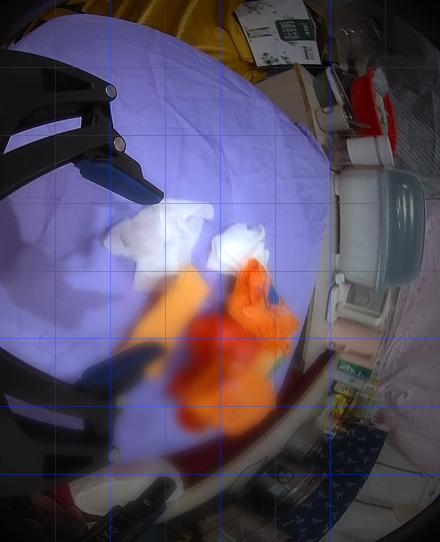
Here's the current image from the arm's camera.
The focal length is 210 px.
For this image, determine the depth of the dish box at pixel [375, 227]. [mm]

464 mm

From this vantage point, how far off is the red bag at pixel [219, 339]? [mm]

230 mm

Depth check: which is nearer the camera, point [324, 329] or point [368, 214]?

point [368, 214]

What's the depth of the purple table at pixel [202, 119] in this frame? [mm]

204 mm

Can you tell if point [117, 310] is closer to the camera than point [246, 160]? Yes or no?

yes

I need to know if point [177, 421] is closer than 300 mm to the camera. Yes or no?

yes

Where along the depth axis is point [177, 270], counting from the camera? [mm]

203 mm

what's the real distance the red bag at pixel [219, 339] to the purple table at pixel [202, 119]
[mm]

265 mm

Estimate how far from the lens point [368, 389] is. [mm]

780 mm

